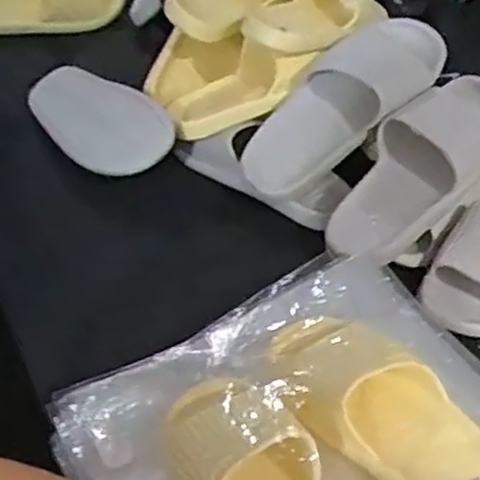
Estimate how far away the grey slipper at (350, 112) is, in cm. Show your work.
Opposite edges: (246, 179), (429, 25)
Real size across the line of sight ≈ 27.7 cm
Apparent size = √((429 - 246)² + (179 - 25)²) = 239 px
Focal length ≈ 690 px
Depth = focal length × real size / apparent size = 690 × 27.7 / 239 = 80.0 cm
